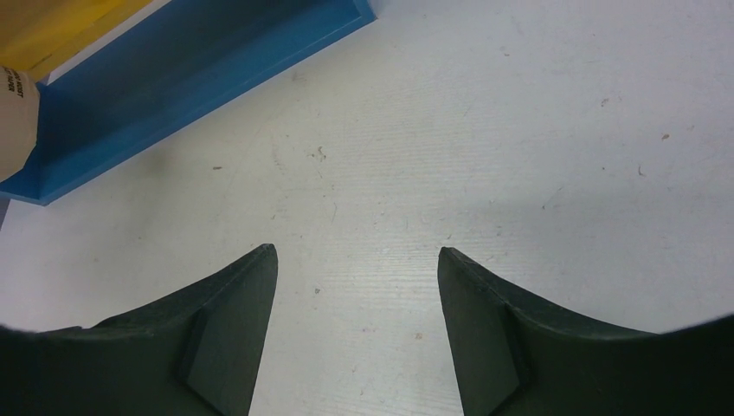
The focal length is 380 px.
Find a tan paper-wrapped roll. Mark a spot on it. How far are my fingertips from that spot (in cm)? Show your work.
Where the fingertips would meet: pixel (356, 253), depth ≈ 14.9 cm
Tan paper-wrapped roll: pixel (19, 93), depth ≈ 29.8 cm
Ahead = object depth - fingertip depth = 29.8 - 14.9 = 14.9 cm
Right of the fingertips ≈ -27.4 cm
Down from the fingertips ≈ -11.0 cm
Distance = √(ahead² + right² + down²) = √(14.9² + (-27.4)² + (-11.0)²) = 33.1 cm
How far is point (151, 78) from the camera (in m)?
0.48
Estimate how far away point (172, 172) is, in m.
0.43
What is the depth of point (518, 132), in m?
0.29
